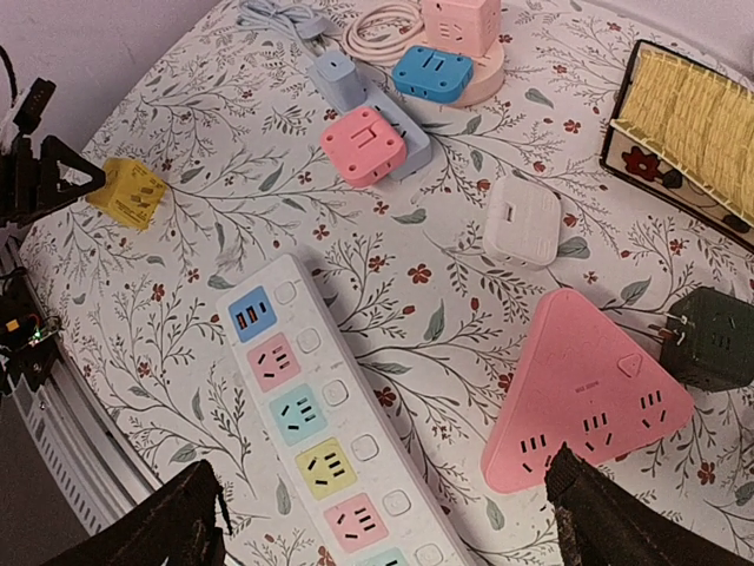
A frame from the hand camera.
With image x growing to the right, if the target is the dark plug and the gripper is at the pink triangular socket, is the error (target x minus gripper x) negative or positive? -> Positive.
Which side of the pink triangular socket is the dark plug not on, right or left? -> Left.
